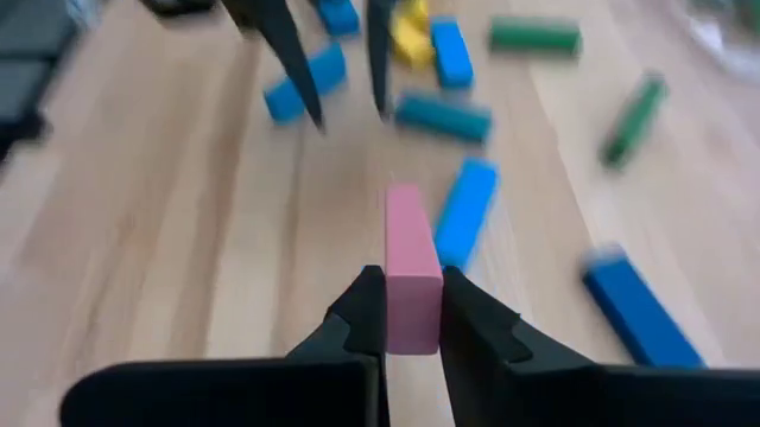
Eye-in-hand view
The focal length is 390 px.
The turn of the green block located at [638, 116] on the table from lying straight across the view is 53°.
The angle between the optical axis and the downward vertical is 31°.
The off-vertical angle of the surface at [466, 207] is 90°.
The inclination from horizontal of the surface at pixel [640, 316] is 2°.
